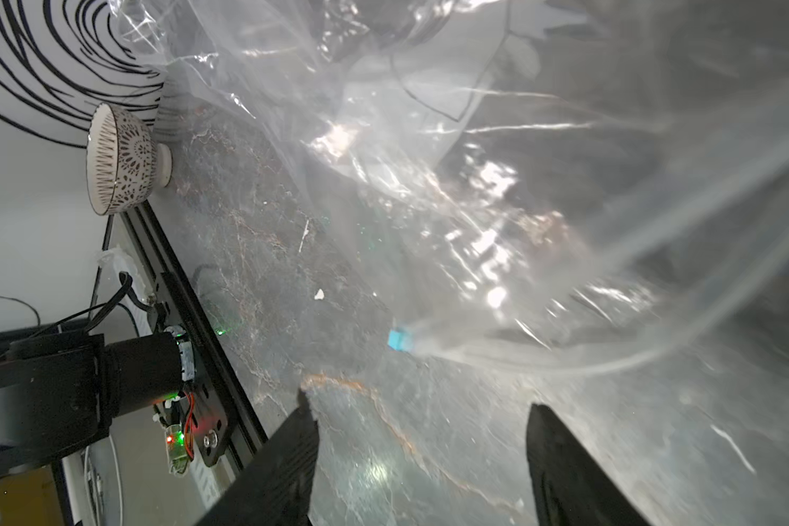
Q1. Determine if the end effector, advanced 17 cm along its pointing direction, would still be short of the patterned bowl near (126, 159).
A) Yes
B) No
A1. A)

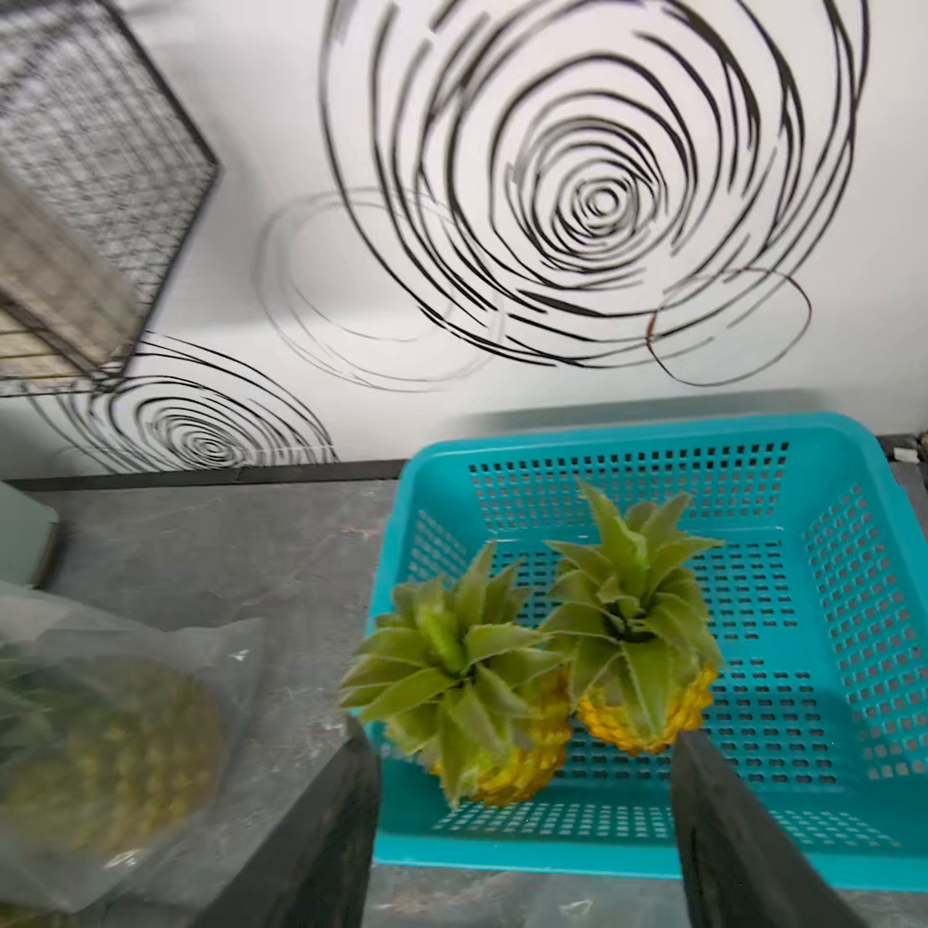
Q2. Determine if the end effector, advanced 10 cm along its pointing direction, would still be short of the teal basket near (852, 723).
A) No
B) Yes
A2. B)

